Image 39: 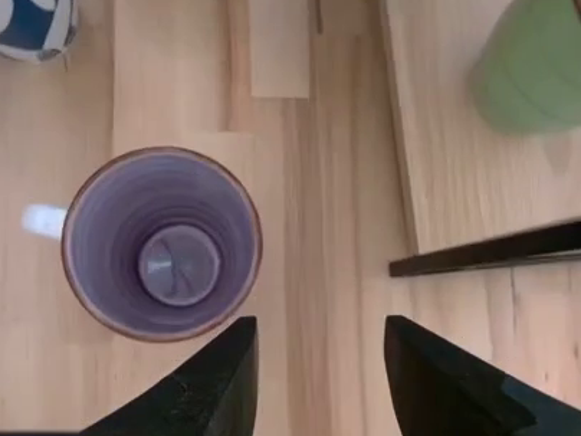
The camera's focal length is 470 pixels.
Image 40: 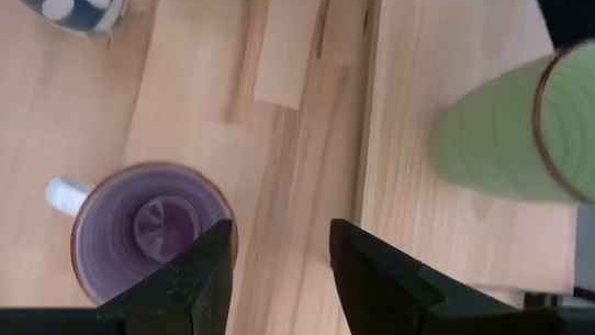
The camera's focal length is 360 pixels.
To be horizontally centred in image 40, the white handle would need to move right.
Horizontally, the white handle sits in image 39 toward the left.
